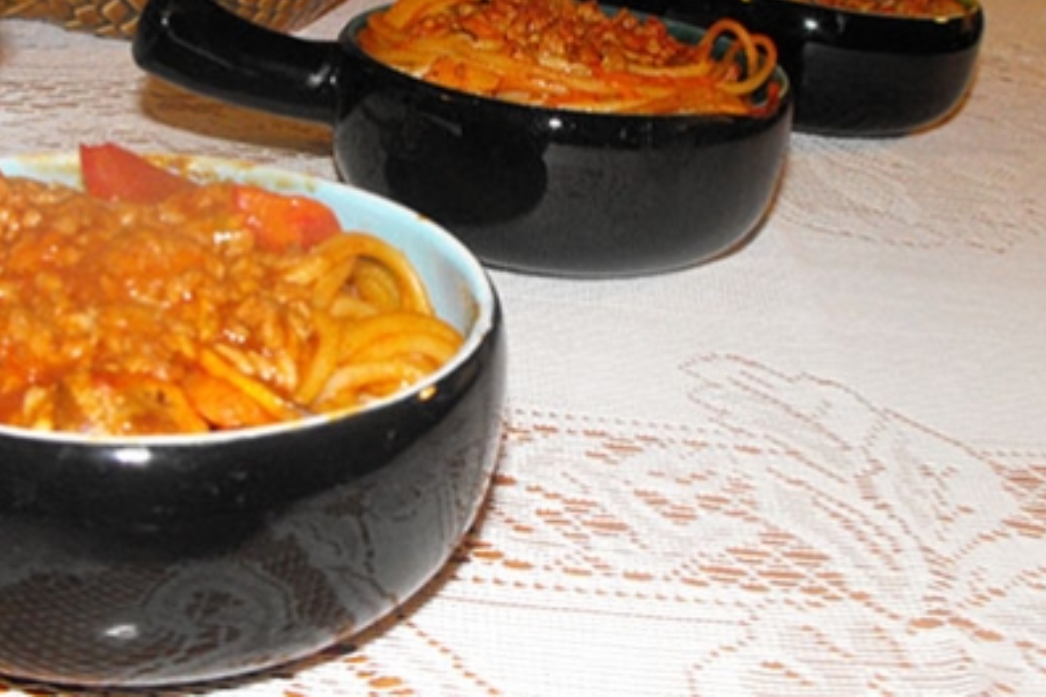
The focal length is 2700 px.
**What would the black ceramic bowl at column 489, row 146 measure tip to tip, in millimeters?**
158 mm

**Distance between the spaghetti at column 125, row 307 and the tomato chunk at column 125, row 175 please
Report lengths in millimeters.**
64 mm

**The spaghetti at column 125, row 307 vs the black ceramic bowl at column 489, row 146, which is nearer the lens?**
the spaghetti

